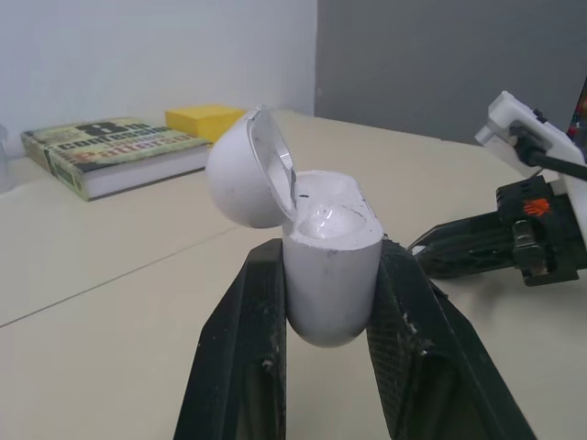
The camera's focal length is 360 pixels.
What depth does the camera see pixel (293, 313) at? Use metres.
Close to 0.078 metres.
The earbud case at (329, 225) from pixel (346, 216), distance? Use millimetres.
5 millimetres or so.
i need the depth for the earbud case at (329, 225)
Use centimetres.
7.2 centimetres, roughly.
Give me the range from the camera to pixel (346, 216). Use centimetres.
Estimated at 7.4 centimetres.
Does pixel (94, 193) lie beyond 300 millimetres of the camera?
Yes.
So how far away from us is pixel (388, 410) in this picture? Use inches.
2.8 inches or so.
